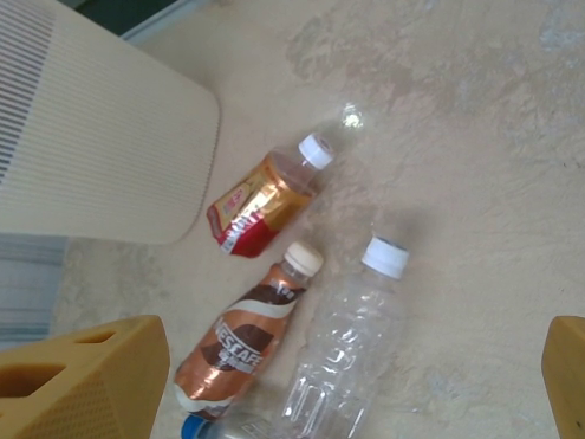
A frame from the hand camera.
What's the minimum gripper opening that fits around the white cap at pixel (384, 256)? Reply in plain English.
That'd be about 2.9 centimetres.
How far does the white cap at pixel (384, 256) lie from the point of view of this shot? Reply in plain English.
The camera is 33.2 centimetres from the white cap at pixel (384, 256).
